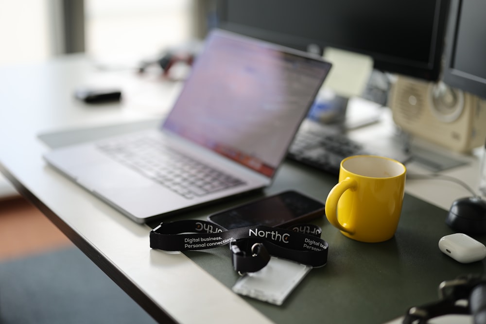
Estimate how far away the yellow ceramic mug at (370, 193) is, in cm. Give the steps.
Opposite edges: (365, 155), (365, 242)
Physical span parallel to the image plane ≈ 11.6 cm
Span in pixels = 242 - 155 = 87 px
Focal length ≈ 540 px
Depth = focal length · physical span / span in pixels = 540 · 11.6 / 87 = 72.0 cm
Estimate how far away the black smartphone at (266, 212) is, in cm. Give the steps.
Opposite edges: (219, 224), (318, 200)
Physical span parallel to the image plane ≈ 15.2 cm
Span in pixels = √((318 - 219)² + (224 - 200)²) = 102 px
Depth = focal length · physical span / span in pixels = 540 · 15.2 / 102 = 80.5 cm
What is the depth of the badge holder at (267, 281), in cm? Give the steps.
Opposite edges: (232, 289), (311, 267)
Physical span parallel to the image plane ≈ 9.7 cm
Span in pixels = √((311 - 232)² + (289 - 267)²) = 82 px
Depth = focal length · physical span / span in pixels = 540 · 9.7 / 82 = 63.9 cm
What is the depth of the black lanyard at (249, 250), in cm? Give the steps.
Opposite edges: (149, 239), (327, 256)
Physical span parallel to the image plane ≈ 23.1 cm
Span in pixels = √((327 - 149)² + (256 - 239)²) = 179 px
Depth = focal length · physical span / span in pixels = 540 · 23.1 / 179 = 69.7 cm
